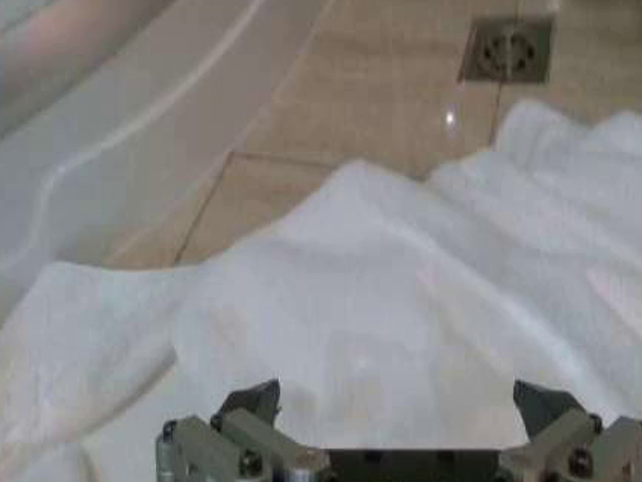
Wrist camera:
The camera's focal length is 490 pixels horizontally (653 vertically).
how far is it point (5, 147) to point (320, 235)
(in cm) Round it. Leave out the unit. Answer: 30
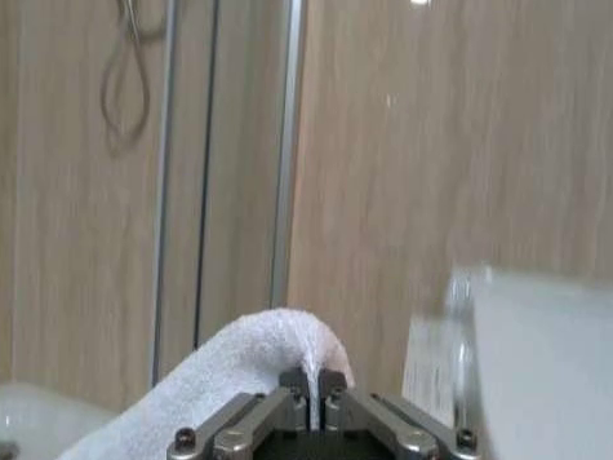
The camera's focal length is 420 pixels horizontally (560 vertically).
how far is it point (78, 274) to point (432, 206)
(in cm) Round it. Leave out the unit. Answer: 92
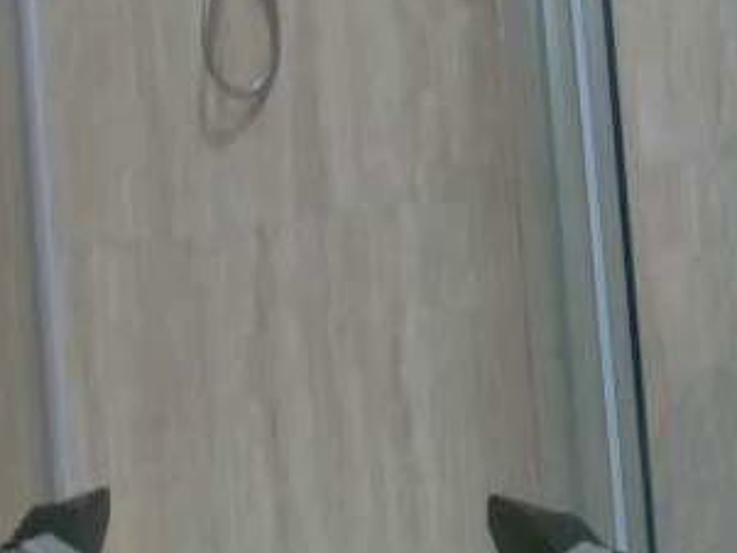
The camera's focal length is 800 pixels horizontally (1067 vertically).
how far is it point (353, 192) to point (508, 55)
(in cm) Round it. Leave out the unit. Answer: 27
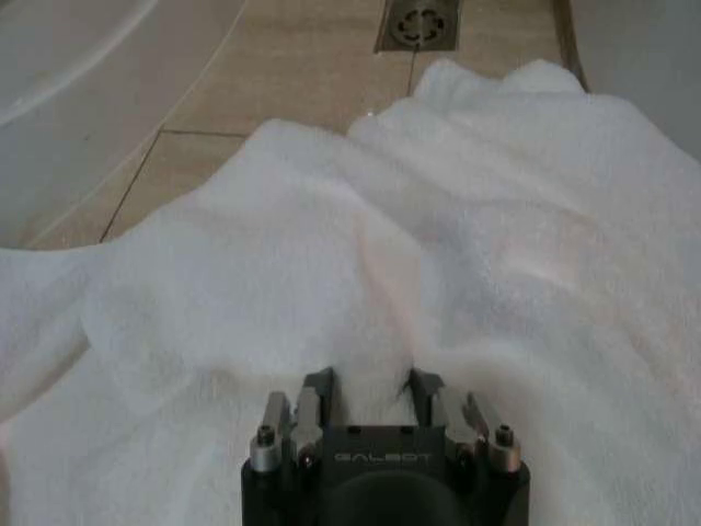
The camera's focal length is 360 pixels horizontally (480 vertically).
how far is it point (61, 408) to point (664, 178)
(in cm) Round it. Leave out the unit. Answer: 46
